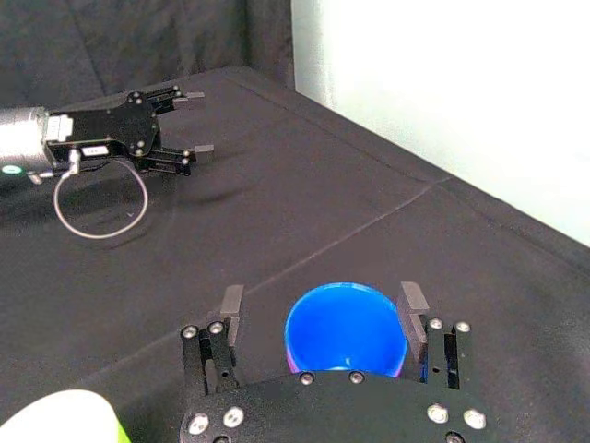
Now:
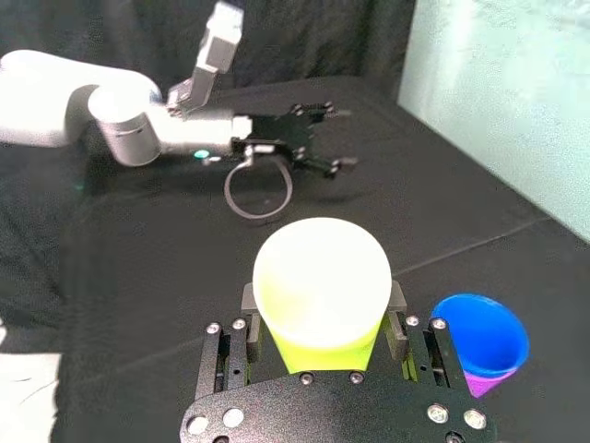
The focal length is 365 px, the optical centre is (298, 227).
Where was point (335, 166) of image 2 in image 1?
[187, 157]
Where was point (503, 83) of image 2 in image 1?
[394, 53]
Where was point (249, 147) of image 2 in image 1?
[74, 151]
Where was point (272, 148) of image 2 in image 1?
[105, 148]
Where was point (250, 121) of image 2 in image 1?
[71, 120]
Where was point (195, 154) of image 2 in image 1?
[4, 171]
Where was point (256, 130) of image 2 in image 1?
[80, 129]
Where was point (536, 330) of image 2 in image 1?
[444, 308]
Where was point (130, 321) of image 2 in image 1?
out of view
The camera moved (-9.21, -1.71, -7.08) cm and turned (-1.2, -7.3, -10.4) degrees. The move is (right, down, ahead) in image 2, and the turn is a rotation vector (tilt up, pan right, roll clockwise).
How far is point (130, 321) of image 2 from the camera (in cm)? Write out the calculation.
Same point in image 1: out of view, so can't triangulate
Depth by eye ≈ 36.9 cm
